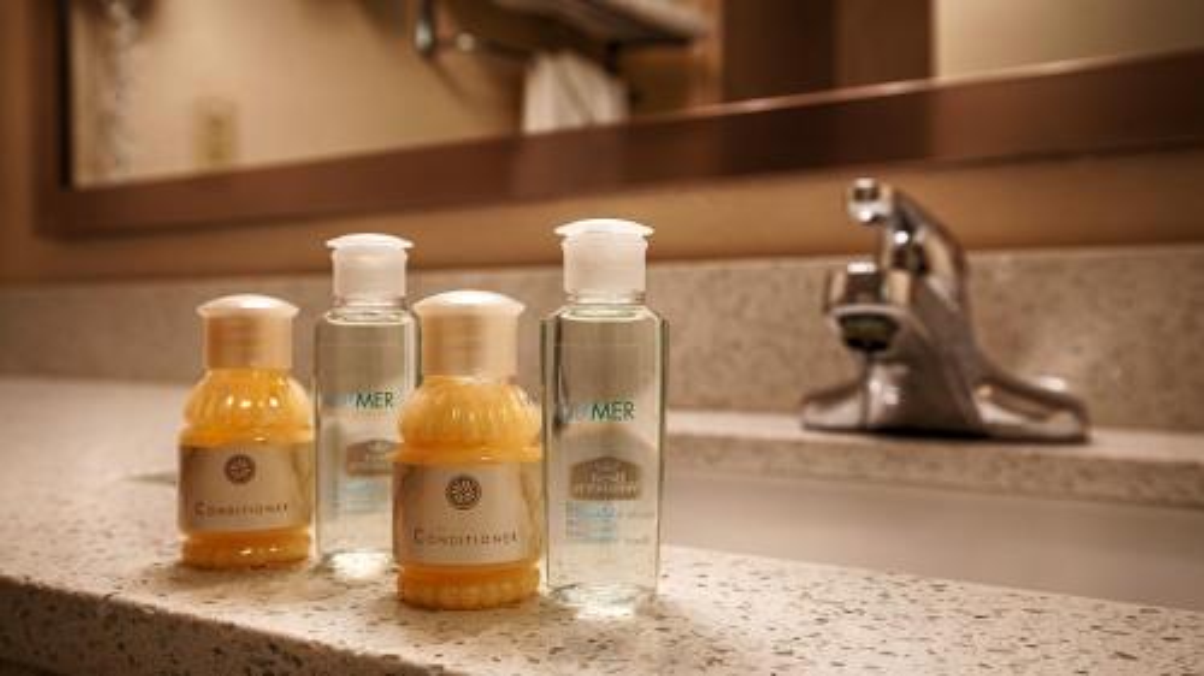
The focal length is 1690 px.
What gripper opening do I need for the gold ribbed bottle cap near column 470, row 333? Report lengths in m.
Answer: around 0.023 m
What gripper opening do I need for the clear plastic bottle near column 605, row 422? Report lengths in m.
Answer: around 0.029 m
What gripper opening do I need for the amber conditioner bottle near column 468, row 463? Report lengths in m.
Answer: around 0.035 m
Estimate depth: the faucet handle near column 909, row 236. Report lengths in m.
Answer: around 0.688 m
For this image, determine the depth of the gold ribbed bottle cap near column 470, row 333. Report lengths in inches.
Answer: around 16.4 in
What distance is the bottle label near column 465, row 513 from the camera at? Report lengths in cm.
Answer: around 41.0 cm
